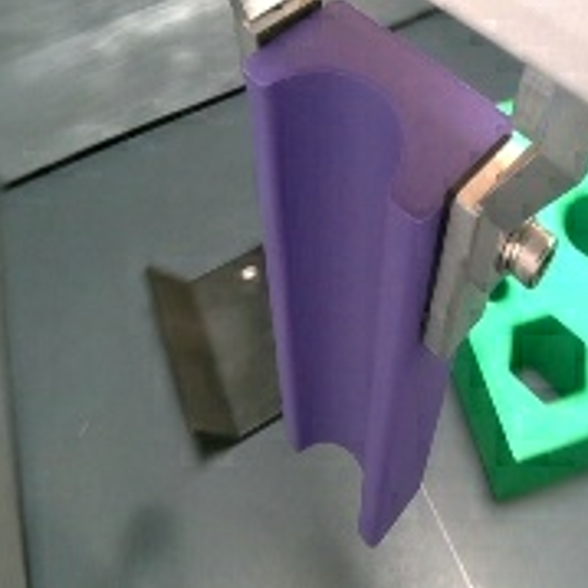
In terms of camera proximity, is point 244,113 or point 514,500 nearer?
point 514,500

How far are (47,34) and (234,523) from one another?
40.0cm

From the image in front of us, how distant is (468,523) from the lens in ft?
1.05

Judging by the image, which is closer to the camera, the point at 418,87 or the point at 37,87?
the point at 418,87

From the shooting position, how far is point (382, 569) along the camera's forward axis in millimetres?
312

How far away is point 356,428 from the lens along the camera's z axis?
244mm

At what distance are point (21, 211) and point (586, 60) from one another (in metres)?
0.52

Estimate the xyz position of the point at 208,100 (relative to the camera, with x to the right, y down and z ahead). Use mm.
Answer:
(-87, -149, 548)

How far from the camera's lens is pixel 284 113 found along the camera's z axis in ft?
0.46

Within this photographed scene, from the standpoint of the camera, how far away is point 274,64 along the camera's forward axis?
0.454 ft

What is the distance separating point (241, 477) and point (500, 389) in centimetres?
17.7

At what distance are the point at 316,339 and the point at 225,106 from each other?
37.8 cm

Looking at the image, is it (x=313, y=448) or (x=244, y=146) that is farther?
(x=244, y=146)

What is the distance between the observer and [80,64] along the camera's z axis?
522mm

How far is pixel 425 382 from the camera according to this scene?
167mm

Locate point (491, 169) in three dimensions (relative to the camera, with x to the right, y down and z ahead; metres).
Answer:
(0.042, -0.020, 0.108)

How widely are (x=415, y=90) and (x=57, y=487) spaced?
13.14 inches

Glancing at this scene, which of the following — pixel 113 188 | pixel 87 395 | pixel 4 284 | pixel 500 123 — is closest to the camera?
pixel 500 123

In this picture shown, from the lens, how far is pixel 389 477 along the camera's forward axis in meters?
0.19

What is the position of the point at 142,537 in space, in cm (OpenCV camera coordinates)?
(-9.9, 12.1, 33.9)

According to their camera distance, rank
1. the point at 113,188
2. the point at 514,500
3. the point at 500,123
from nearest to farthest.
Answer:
the point at 500,123
the point at 514,500
the point at 113,188

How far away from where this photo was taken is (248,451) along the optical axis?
14.20 inches

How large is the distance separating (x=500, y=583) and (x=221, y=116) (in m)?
0.41
